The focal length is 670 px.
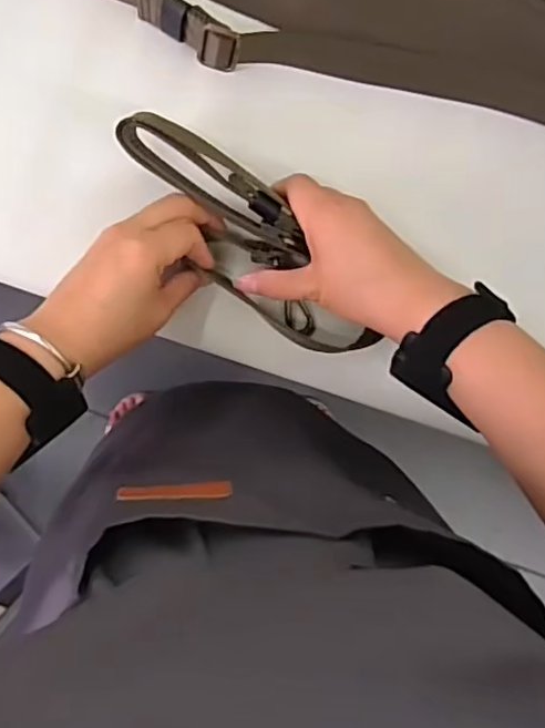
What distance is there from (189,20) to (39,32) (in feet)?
0.381

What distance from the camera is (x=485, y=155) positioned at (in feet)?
1.590

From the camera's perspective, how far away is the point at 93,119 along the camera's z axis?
479mm

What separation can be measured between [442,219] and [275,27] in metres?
0.194

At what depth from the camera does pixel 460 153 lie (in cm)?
48.7

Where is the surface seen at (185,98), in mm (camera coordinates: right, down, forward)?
(-65, -200, 480)

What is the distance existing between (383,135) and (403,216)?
63mm

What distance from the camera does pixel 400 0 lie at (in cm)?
47.6

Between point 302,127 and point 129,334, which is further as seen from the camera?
point 302,127

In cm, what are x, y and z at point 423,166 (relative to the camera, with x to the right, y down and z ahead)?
(11.3, -14.9, 49.5)

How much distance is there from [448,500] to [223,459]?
32.6cm

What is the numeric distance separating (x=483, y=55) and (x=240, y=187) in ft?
0.711

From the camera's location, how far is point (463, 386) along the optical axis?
37.6 centimetres

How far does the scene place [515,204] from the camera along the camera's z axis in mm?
495

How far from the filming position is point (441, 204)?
50.2 cm

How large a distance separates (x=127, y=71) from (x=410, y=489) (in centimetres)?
52.1

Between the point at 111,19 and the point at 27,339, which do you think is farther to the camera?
the point at 111,19

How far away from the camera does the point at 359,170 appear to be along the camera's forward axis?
49.7 cm

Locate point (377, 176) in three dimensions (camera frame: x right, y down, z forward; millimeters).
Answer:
(79, -143, 499)

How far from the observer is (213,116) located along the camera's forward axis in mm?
484
